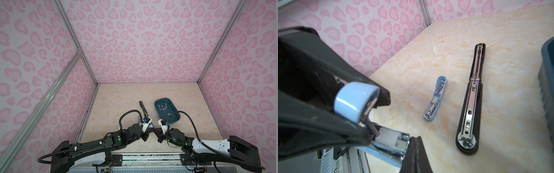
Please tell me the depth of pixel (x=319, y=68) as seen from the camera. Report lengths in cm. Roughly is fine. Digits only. 8
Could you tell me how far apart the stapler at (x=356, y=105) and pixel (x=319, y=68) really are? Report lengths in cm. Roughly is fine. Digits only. 5
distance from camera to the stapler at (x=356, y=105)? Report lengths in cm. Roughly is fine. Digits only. 5
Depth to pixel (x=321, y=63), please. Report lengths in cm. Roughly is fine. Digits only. 7
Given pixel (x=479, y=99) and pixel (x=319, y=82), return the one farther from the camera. pixel (x=479, y=99)
